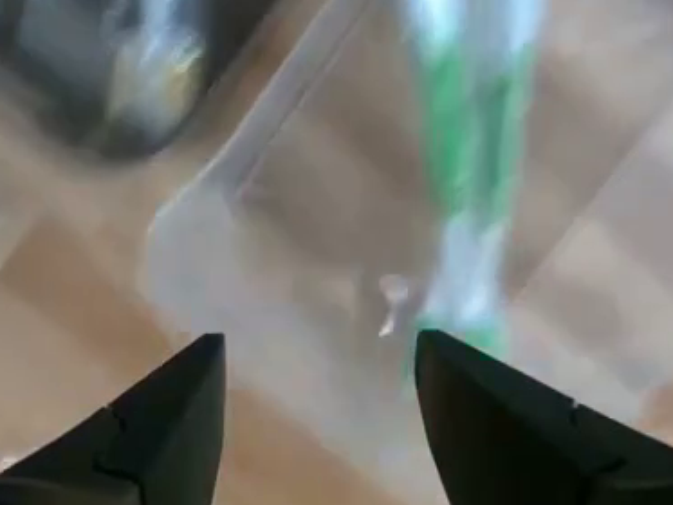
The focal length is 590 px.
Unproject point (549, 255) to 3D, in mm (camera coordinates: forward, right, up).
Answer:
(243, 84, -1)

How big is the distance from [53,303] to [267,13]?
5.72 inches

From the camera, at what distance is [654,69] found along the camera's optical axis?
237 mm

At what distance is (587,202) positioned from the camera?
0.242 m

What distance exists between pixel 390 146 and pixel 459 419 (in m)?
0.158

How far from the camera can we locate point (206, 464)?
0.084m

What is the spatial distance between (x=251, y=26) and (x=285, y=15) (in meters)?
0.014

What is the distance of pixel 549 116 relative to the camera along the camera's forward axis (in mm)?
236

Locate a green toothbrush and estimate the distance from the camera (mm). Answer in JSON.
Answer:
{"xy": [464, 109], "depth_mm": 233}

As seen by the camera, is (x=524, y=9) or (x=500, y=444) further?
(x=524, y=9)

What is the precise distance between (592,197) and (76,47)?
0.211m

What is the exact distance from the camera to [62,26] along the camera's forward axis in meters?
0.217

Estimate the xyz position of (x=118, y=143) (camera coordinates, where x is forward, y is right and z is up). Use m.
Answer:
(0.224, -0.087, 0.044)

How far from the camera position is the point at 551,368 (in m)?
0.249

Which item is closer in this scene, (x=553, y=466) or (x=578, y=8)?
(x=553, y=466)

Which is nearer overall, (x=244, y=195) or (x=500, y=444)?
(x=500, y=444)

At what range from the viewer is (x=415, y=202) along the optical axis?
0.236 m

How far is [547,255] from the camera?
0.798ft
